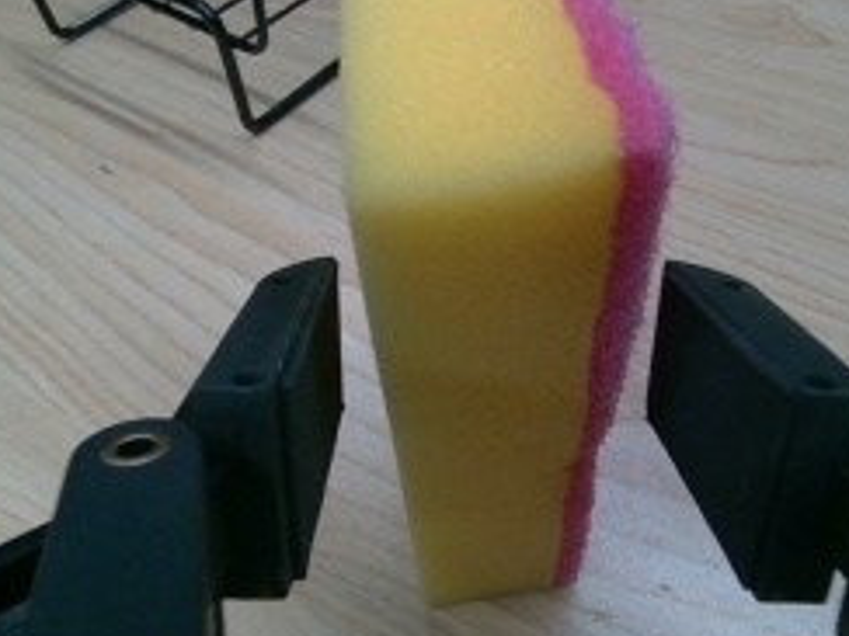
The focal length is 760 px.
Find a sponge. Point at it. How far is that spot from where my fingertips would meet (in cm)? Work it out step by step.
Where the fingertips would meet: pixel (496, 339), depth ≈ 11.2 cm
Sponge: pixel (495, 251), depth ≈ 7.9 cm
Forward = object depth - fingertip depth = 7.9 - 11.2 = -3.3 cm
Right of the fingertips ≈ -0.3 cm
Down from the fingertips ≈ -1.1 cm
Distance = √(forward² + right² + down²) = √((-3.3)² + (-0.3)² + (-1.1)²) = 3.5 cm
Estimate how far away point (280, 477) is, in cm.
7.6
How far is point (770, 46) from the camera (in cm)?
25.9
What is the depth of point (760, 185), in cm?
21.6
